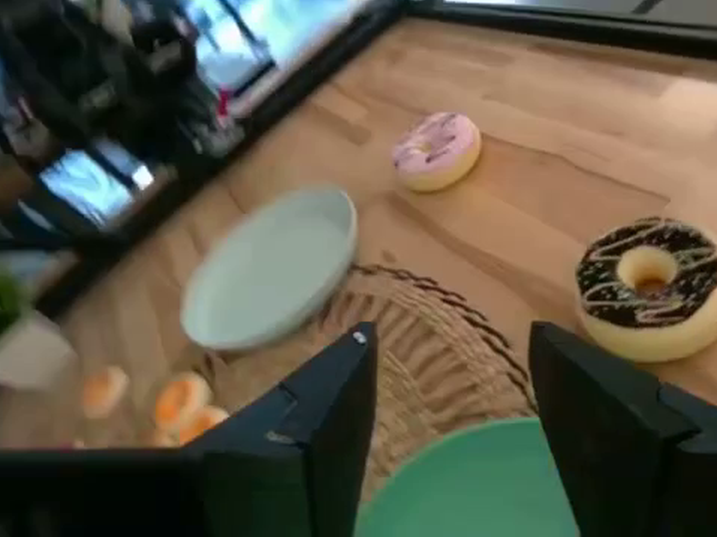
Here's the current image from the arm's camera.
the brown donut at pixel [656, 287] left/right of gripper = right
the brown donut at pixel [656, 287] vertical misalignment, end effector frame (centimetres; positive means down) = 4.6
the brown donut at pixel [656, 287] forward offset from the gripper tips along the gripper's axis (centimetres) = 13.9
